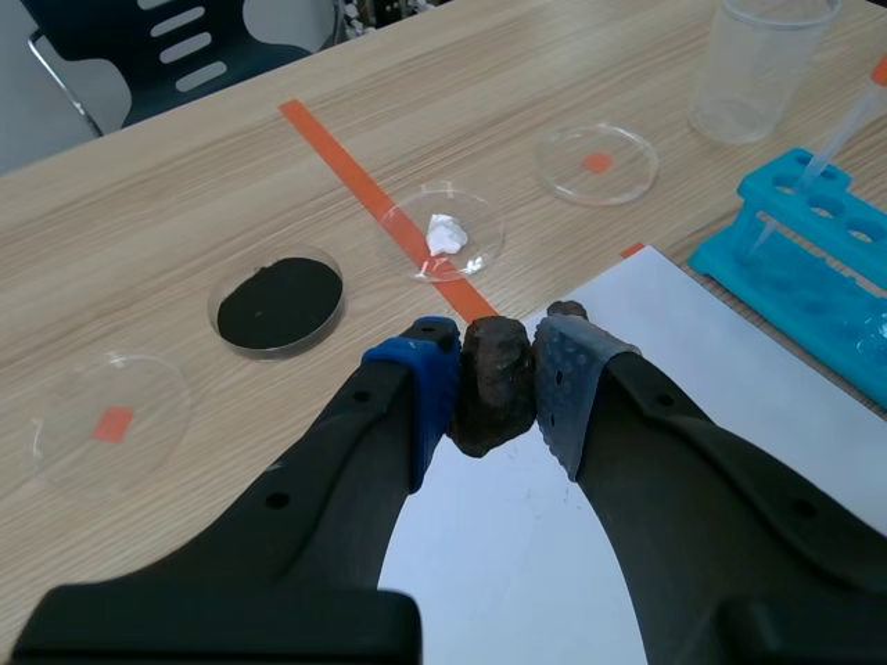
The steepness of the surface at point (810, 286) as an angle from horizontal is 1°.
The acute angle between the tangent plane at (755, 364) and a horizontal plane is 0°.
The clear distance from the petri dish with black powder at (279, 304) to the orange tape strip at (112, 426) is 7cm.
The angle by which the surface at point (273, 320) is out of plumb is 88°.
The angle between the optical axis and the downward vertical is 36°.
